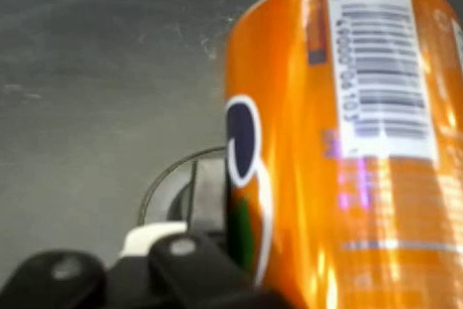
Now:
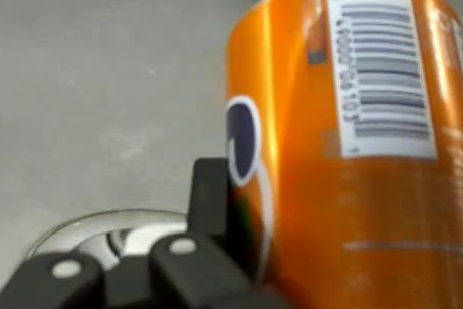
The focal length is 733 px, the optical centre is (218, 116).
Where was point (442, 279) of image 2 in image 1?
moved
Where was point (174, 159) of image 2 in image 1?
hidden
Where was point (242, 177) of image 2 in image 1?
on the gripper
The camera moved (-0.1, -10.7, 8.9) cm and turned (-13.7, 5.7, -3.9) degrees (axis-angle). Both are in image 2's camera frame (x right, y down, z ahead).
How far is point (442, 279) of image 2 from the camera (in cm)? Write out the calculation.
Match in image 1: it moved, so can't triangulate
Depth by eye ≈ 12.6 cm
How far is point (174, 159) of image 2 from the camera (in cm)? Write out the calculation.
Match in image 1: hidden, so can't triangulate
Depth by eye ≈ 24.5 cm
